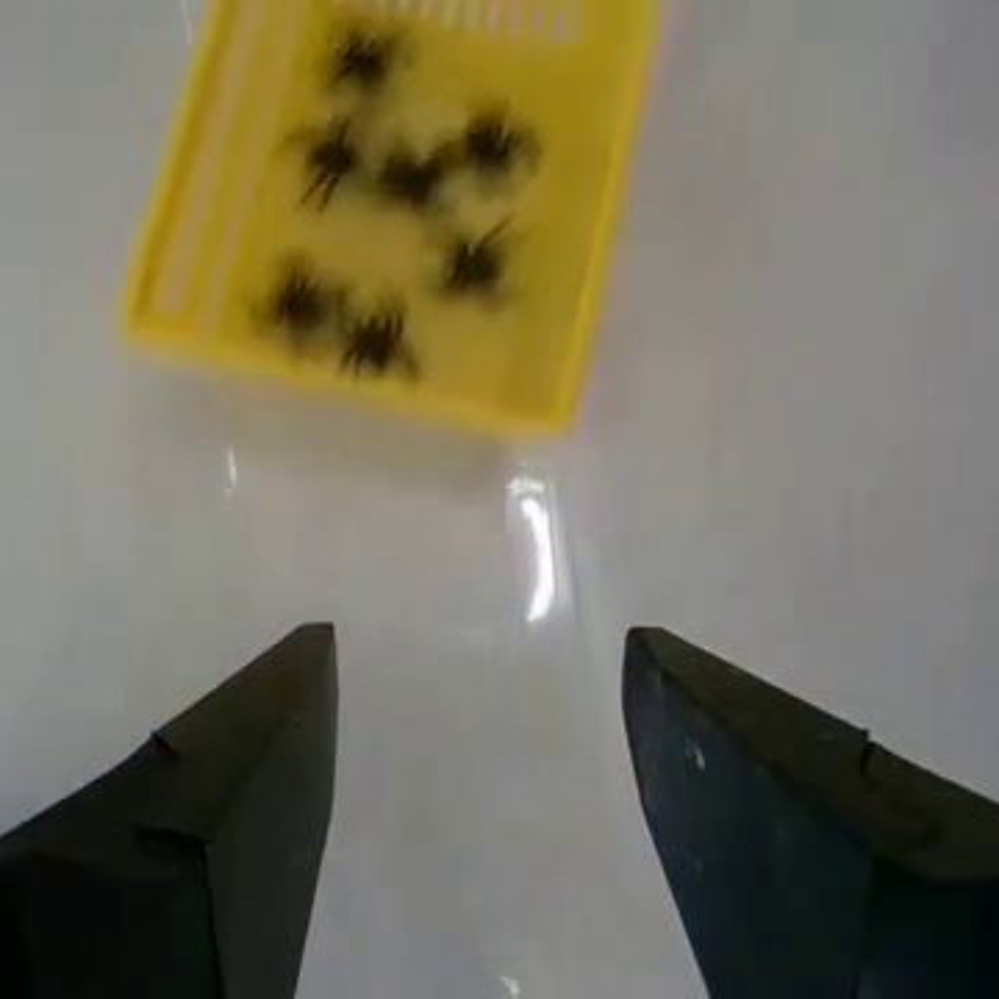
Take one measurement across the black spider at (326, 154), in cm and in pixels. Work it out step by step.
Physical size ≈ 2.2 cm
Edges: (323, 128), (332, 196)
Apparent size = √((332 − 323)² + (196 − 128)²) = 69 px
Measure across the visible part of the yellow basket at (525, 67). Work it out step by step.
Physical size ≈ 11.1 cm
Edges: (177, 131), (614, 224)
Apparent size = √((614 − 177)² + (224 − 131)²) = 447 px
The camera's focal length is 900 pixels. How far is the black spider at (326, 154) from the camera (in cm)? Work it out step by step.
Depth = focal length × physical size / apparent size = 900 × 2.2 / 69 = 28.7 cm
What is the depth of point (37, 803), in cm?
25.5
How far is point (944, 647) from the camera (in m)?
0.266
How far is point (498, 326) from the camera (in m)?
0.271
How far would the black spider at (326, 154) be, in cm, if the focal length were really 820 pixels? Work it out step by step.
Depth = focal length × physical size / apparent size = 820 × 2.2 / 69 = 26.1 cm
